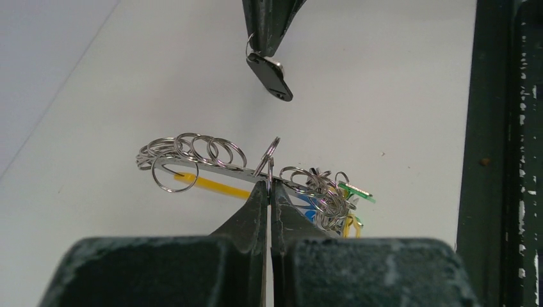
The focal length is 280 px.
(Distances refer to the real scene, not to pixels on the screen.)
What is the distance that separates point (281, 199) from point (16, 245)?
0.495 meters

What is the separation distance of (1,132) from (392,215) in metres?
0.639

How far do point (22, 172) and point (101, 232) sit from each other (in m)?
0.250

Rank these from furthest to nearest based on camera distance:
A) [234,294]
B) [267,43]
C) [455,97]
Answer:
1. [455,97]
2. [267,43]
3. [234,294]

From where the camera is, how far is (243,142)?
343mm

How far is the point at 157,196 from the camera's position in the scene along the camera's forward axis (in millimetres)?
355

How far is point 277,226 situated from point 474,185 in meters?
0.239

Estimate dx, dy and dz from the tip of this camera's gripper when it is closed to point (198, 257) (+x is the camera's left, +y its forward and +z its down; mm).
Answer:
(7, -117, -5)

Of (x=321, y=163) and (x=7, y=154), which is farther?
(x=7, y=154)

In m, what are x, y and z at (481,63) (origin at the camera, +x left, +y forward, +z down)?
(-0.221, 0.291, -0.098)

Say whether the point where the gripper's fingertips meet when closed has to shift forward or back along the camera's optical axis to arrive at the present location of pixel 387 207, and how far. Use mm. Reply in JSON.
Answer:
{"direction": "forward", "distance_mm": 107}

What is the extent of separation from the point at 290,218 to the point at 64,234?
0.426 metres

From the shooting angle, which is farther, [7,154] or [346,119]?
[7,154]

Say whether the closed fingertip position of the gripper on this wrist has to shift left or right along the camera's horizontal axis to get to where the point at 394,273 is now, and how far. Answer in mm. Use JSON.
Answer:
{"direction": "right", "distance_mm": 16}

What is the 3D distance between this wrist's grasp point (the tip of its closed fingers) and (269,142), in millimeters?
183

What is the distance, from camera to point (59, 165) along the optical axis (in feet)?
1.473

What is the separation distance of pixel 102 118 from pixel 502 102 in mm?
553

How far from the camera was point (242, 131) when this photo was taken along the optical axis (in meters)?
0.351

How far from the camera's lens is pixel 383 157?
0.277 metres

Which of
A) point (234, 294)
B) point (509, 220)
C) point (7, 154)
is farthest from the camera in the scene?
point (7, 154)

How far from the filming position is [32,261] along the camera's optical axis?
0.381m

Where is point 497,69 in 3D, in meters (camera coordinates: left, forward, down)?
(-0.234, 0.286, -0.091)

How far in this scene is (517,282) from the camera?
0.671 ft

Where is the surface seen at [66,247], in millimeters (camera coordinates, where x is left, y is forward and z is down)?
(282, 371, 125)

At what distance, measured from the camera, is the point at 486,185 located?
0.242 metres

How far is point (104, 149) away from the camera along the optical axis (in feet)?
1.409

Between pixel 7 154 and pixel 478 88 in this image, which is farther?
pixel 7 154
